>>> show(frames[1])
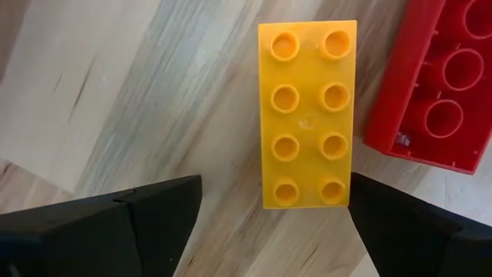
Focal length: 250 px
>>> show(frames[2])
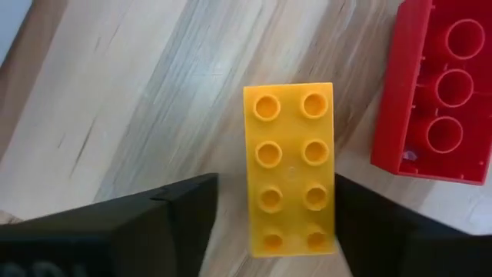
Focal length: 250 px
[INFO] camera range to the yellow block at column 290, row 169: 87 mm.
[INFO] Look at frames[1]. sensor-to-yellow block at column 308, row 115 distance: 80 mm.
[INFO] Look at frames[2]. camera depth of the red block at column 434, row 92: 84 mm.
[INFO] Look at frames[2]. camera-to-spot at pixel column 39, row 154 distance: 109 mm.
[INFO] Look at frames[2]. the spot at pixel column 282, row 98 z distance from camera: 84 mm.
